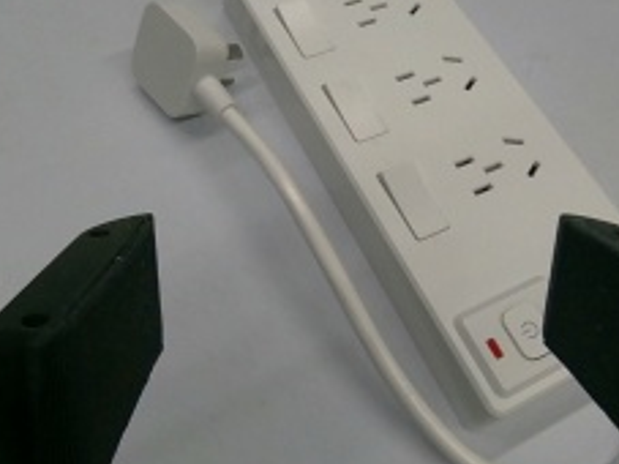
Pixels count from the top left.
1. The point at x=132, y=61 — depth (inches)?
~10.2 in
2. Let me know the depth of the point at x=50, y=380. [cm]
~7.0 cm
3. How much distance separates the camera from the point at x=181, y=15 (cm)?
~22.8 cm
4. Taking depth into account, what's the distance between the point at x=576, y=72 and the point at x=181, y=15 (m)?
~0.181 m
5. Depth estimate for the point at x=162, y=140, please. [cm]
~24.3 cm
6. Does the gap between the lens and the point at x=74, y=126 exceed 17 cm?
yep
